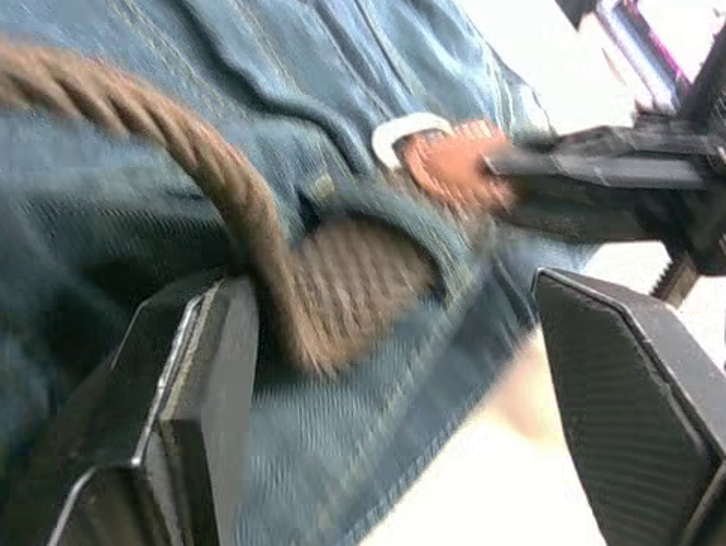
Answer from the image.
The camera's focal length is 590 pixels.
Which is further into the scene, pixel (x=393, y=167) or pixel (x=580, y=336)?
Pixel (x=393, y=167)
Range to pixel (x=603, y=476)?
8.0 cm
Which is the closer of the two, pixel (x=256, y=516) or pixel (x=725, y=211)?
Pixel (x=256, y=516)
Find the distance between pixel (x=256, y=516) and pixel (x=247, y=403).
3.4 cm
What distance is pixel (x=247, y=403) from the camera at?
8.2 cm
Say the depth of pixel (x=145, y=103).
7.4 cm
